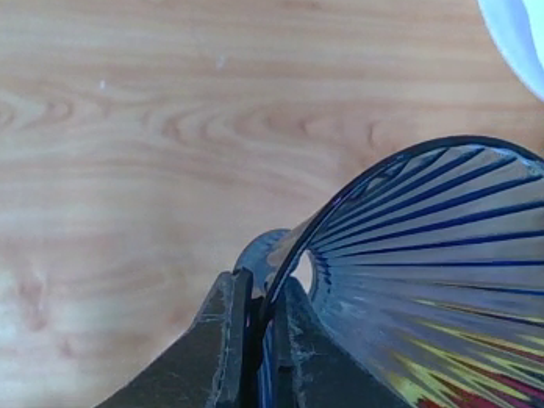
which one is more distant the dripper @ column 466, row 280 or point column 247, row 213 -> Point column 247, row 213
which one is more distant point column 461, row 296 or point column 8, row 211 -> Point column 8, row 211
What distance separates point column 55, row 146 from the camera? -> Roughly 34.9 cm
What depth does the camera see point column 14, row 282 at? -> Roughly 34.4 cm
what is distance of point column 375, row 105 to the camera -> Roughly 39.2 cm
